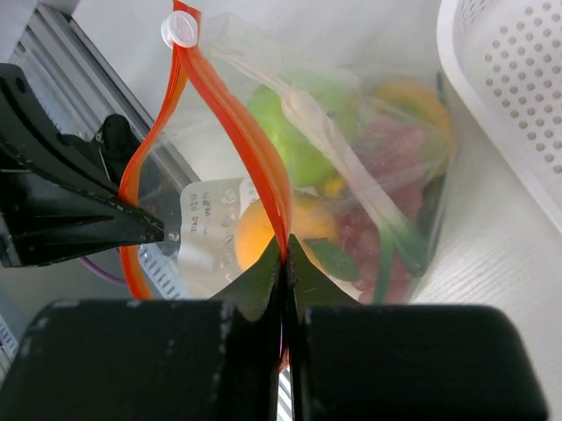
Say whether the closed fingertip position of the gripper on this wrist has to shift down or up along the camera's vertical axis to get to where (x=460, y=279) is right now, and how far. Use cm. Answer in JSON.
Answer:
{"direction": "down", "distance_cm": 4.8}

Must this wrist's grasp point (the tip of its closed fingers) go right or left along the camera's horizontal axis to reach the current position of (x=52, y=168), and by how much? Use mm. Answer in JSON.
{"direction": "left", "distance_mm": 118}

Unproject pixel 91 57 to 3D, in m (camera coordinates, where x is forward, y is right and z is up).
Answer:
(0.466, -0.265, 0.213)

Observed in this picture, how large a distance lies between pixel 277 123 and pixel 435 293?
231 mm

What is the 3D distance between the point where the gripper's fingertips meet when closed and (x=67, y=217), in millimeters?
132

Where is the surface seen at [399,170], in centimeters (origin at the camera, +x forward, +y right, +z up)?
(33.3, 11.1, 4.1)

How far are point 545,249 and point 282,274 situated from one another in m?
0.30

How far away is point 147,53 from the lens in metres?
0.43

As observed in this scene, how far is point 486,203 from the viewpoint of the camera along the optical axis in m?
0.32

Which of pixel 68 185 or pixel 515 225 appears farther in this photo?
pixel 515 225

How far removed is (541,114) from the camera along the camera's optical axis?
291mm

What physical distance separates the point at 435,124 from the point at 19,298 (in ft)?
2.30

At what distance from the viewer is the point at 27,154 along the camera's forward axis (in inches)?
6.44

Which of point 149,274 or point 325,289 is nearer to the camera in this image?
point 325,289

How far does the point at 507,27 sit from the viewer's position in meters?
0.29

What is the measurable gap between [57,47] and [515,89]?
56.9 centimetres

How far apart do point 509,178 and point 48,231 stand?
14.15 inches

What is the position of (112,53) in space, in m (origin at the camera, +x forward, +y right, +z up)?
(0.455, -0.230, 0.214)

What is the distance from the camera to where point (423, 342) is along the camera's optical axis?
1.27 inches

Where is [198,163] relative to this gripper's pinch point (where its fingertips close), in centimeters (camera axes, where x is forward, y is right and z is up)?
(28.0, -10.7, 7.8)

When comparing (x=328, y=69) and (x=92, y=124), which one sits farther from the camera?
(x=92, y=124)

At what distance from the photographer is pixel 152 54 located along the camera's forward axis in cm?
43.3

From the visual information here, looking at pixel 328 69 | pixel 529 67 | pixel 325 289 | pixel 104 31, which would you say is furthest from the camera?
pixel 104 31

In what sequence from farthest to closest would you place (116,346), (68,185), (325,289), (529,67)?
(529,67)
(68,185)
(325,289)
(116,346)

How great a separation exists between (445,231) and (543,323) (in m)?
0.12

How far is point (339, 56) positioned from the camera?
0.35 m

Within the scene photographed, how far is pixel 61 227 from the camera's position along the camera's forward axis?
196 mm
